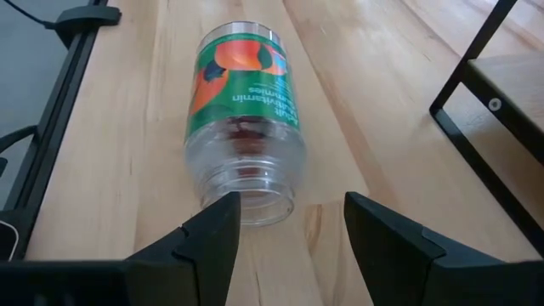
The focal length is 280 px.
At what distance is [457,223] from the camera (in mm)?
157

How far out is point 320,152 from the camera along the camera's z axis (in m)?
0.187

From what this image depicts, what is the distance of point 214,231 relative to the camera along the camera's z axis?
0.072 meters

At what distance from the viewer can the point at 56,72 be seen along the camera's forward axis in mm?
239

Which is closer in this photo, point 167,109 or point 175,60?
point 167,109

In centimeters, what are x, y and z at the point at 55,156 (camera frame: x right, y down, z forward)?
(-14.4, 0.1, 18.4)

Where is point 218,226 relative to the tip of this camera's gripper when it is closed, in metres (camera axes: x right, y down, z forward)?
(-0.025, 0.001, -0.034)

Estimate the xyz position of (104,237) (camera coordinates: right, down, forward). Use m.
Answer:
(-0.092, 0.046, 0.151)

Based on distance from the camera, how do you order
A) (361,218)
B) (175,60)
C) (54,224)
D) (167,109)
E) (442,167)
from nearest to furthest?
(361,218) → (54,224) → (442,167) → (167,109) → (175,60)

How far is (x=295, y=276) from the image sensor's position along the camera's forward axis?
0.459ft

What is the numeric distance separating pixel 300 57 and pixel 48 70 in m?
0.224

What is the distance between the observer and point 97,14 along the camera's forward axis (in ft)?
0.912

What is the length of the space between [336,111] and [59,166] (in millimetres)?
195

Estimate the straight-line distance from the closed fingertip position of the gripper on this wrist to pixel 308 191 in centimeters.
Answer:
6.2

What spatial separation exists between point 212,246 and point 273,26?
266 mm

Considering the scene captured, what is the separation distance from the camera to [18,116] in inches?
8.05

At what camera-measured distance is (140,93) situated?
222mm

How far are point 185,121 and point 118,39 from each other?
14.2cm

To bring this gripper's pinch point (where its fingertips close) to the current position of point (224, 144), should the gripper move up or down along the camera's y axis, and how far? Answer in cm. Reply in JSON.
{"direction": "up", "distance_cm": 2.3}

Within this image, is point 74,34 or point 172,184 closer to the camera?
point 172,184

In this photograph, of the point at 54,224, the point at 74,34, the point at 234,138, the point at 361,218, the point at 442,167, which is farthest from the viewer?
the point at 74,34

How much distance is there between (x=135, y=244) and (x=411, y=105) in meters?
0.214

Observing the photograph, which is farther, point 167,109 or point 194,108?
point 167,109

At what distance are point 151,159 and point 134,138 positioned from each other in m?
0.025

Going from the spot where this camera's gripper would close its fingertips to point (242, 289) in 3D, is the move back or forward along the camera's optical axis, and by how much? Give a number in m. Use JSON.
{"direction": "forward", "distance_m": 0.027}

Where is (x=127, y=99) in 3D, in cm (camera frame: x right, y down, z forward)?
(-11.2, -4.4, 21.8)

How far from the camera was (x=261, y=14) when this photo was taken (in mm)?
300
